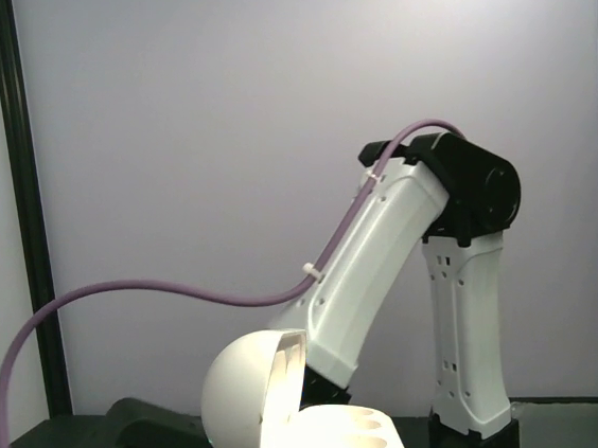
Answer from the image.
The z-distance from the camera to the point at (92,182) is 86.5 centimetres.
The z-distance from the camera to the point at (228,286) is 82.6 centimetres.
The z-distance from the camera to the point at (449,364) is 42.4 centimetres.
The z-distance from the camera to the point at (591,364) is 70.8 centimetres.
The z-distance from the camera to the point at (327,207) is 77.3 centimetres.
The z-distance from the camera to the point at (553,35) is 66.3 centimetres.
